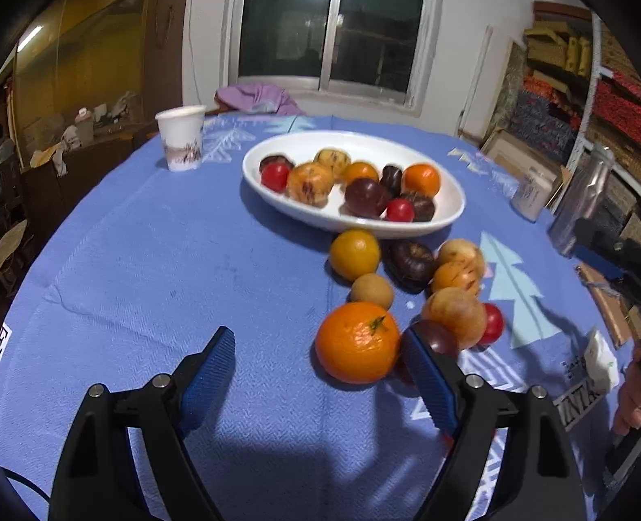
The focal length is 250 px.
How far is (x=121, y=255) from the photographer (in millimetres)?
170

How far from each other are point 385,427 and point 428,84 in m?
1.62

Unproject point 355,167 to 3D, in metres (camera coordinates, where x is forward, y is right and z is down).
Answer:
(0.248, 0.037, -0.098)

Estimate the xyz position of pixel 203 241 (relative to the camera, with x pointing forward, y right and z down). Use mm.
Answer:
(198, -100, -16)

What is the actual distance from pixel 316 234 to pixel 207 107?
1.40 metres

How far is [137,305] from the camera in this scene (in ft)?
0.47

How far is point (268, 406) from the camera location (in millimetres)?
115

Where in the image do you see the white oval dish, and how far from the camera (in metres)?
(451, 187), 0.271 metres

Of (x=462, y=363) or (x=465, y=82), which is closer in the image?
(x=462, y=363)

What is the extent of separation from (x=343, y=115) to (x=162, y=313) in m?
1.42

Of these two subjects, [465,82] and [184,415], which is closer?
[184,415]

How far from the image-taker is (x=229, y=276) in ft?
0.57

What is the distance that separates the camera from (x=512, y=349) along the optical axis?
152 mm

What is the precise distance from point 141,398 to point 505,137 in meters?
1.78

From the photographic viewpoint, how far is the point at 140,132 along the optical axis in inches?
28.28

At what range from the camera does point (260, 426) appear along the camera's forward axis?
0.10 metres

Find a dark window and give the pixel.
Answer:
(330,41)

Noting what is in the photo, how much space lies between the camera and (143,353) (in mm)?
119

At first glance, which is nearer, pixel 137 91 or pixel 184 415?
pixel 184 415

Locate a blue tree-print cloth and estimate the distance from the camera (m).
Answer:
(158, 262), 0.174 m
